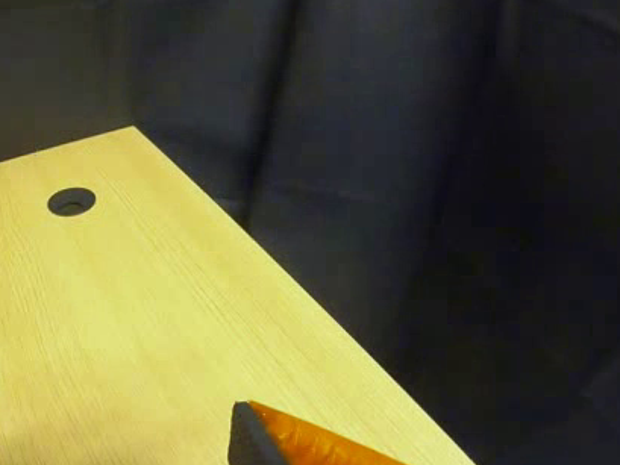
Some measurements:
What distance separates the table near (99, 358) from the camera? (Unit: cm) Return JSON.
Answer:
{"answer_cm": 34.0}
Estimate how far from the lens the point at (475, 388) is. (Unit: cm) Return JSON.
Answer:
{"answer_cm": 67.7}
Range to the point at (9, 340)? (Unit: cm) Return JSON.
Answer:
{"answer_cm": 33.3}
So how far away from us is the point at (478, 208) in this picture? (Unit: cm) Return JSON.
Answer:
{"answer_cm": 61.6}
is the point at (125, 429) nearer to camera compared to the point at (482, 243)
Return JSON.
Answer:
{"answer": true}
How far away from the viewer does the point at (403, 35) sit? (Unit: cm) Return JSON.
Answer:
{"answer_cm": 57.3}
